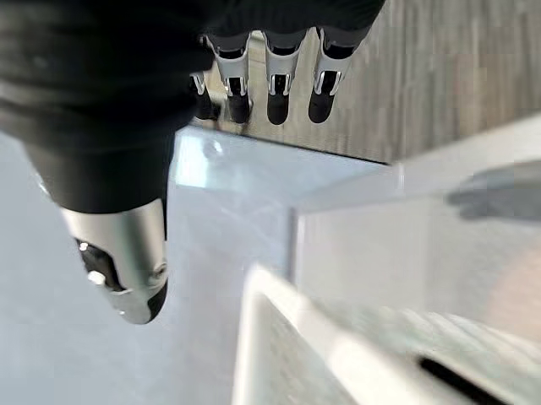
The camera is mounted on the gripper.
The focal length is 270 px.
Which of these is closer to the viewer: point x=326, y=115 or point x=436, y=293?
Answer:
point x=326, y=115
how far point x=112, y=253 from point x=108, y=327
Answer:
44.2 cm
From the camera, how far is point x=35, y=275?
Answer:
42.0 cm
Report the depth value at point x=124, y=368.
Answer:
43.0 cm
